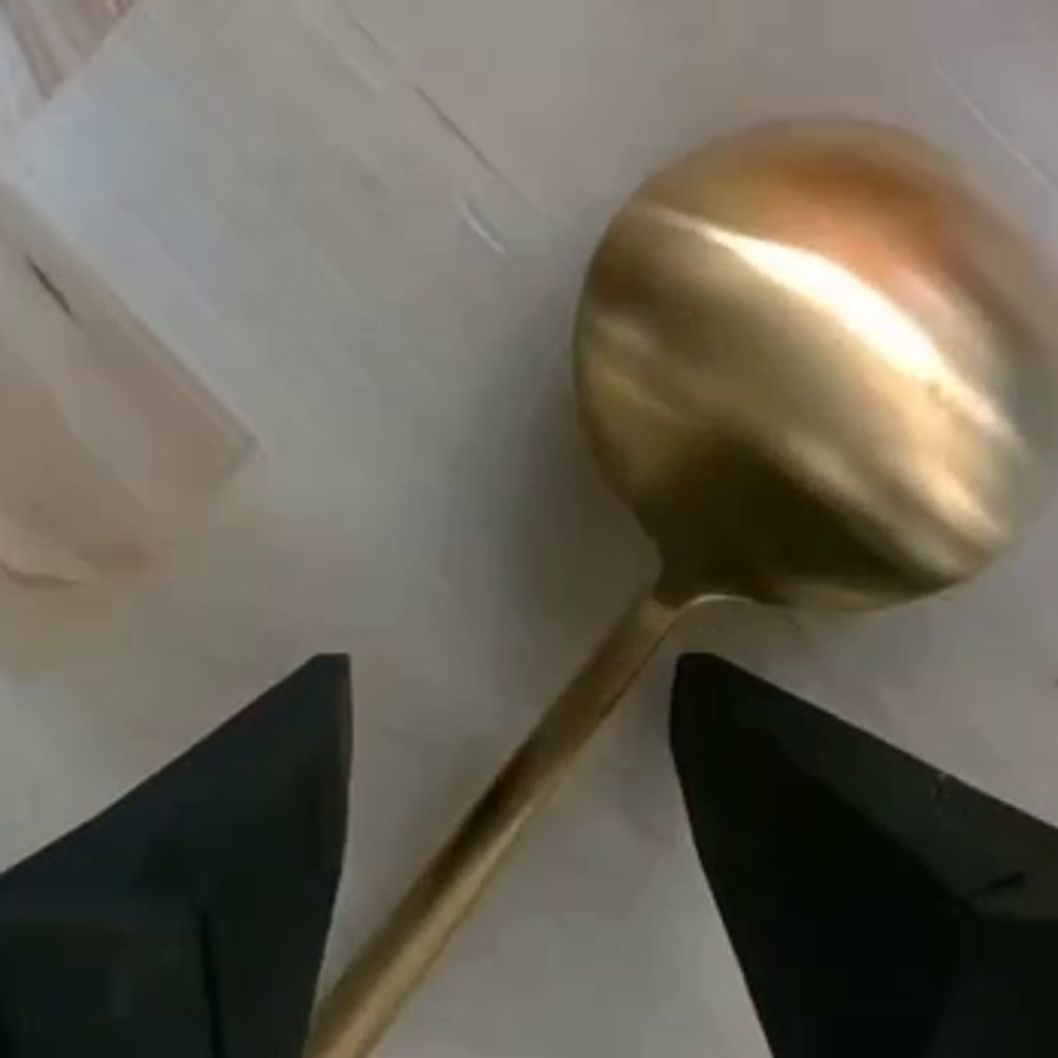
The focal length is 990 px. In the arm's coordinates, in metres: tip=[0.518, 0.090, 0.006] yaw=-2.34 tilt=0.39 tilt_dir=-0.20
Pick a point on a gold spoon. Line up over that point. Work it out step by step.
Gold spoon: at (814, 337)
Going straight down, the gripper lands at: (540, 704)
Gap right in the picture ≈ 0.027 m
Gap up in the picture ≈ 0.037 m
Picture right, in the arm's axes = (cos(yaw), sin(yaw)) = (cos(-2.34), sin(-2.34)) = (-0.696, -0.718)
Picture up, in the arm's axes = (-sin(yaw), cos(yaw)) = (0.718, -0.696)
Move = gap right · picture right + gap up · picture up = 0.027 · (-0.696, -0.718) + 0.037 · (0.718, -0.696) = (0.008, -0.045) m
Goal = tip + move = (0.518, 0.090) + (0.008, -0.045) = (0.526, 0.045) m
Length of the move = √(0.008² + (-0.045)²) = 0.046 m
Lined up already (within 0.02 m)? 0.046 ≥ 0.02, so no
